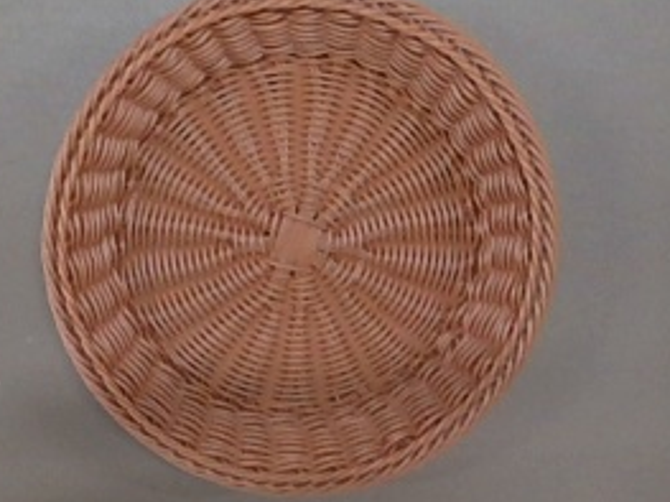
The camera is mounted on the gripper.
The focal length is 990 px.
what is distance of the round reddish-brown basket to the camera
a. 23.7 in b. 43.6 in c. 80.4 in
a
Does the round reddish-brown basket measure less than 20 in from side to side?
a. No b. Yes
b
